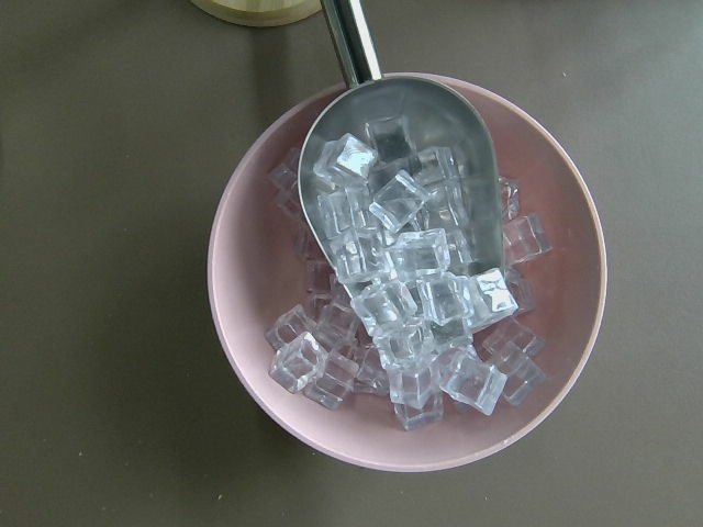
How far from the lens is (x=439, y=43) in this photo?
0.361 metres

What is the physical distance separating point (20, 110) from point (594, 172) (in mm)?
404

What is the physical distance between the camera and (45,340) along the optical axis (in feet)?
1.125

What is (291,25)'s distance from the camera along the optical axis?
0.361 metres

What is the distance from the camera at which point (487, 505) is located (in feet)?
1.115

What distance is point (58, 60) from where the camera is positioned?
14.00 inches

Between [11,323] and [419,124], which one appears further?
[11,323]

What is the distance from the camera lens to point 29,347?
13.48 inches

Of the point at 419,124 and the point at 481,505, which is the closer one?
the point at 419,124

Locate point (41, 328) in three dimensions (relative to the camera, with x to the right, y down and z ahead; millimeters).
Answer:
(-211, 45, 343)

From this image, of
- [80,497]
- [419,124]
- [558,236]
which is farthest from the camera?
[80,497]

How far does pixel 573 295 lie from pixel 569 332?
0.78 inches

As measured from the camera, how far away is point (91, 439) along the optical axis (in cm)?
33.9

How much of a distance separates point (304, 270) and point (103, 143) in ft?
0.551

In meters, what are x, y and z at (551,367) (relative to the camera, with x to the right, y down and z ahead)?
(0.105, 0.056, 0.268)

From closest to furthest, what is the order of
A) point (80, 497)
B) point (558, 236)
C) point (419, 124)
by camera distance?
1. point (419, 124)
2. point (558, 236)
3. point (80, 497)

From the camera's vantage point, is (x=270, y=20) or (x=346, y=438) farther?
(x=270, y=20)

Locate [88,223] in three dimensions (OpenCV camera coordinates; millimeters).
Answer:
(-182, -26, 349)

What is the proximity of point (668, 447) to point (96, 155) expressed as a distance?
441mm

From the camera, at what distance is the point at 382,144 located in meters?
0.261

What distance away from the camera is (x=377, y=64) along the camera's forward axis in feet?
0.777

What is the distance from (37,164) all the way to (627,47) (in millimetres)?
424

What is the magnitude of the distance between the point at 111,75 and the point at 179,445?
260 mm
